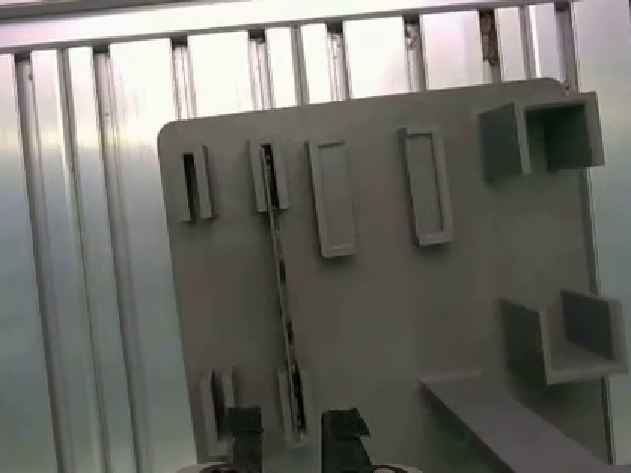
Please report the distance between the lens and the spot at pixel (317, 223). I need it in centimetres. Just the number.
=> 29
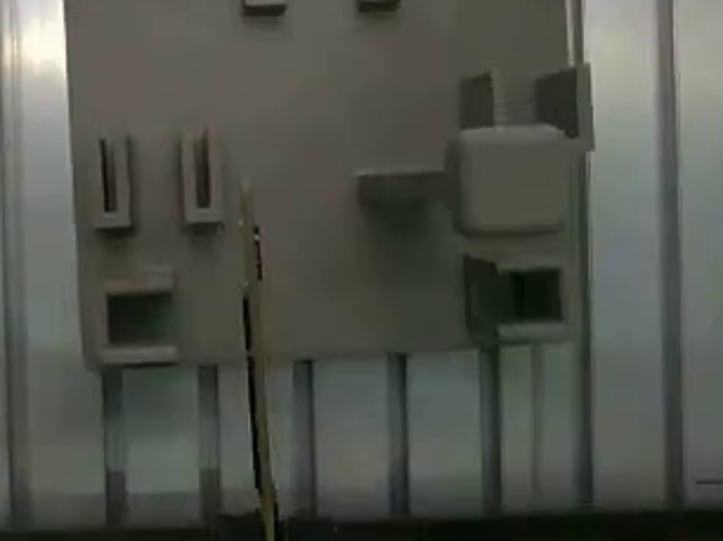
Please report the distance between the lens and the spot at pixel (121, 478). I need it in centimetres. Just the number.
=> 39
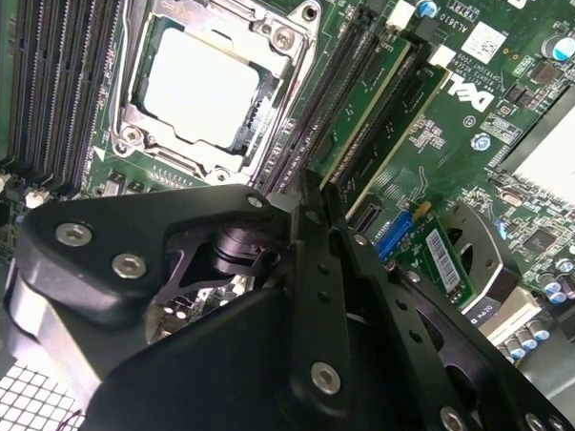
Please report the distance between the lens and the spot at pixel (6, 30). I need it in centimetres. Just the number.
=> 16
